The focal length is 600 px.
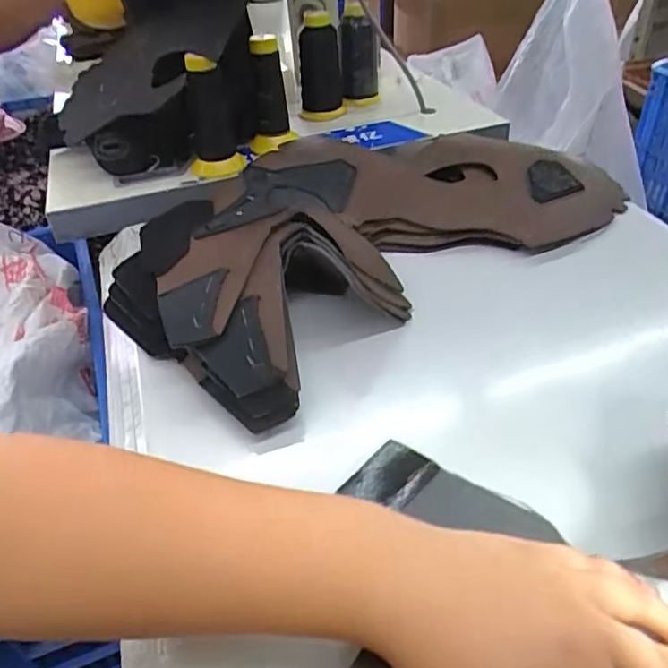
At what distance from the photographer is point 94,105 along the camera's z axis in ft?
2.131

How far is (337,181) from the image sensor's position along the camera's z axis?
569 mm

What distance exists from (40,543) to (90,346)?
1.649ft

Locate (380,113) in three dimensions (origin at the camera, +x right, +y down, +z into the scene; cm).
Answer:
(6.1, -29.2, 79.1)

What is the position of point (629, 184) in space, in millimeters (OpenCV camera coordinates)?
(444, -226, 900)

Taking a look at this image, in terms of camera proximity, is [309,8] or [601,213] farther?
[309,8]

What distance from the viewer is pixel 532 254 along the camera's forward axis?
52.8 cm

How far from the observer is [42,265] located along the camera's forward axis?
2.589ft

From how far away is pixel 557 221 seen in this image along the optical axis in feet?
1.785

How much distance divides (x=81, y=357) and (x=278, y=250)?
0.345m

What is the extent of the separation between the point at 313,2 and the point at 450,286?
49.0 centimetres

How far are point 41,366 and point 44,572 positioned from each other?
42.3 centimetres

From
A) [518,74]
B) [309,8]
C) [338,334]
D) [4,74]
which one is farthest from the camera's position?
[4,74]

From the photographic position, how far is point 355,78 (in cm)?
79.3

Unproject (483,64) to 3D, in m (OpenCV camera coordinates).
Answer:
(0.365, -0.661, 1.465)

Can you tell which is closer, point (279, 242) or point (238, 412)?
point (238, 412)

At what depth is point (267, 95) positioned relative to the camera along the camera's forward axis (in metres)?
0.687

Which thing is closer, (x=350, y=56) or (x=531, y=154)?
(x=531, y=154)

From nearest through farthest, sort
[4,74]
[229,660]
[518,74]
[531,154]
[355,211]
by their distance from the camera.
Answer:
[229,660]
[355,211]
[531,154]
[518,74]
[4,74]

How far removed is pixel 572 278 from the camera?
0.519 metres

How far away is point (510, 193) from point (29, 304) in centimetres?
56.6

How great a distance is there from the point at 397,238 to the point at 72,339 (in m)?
0.387

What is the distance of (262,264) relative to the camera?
44.5 cm
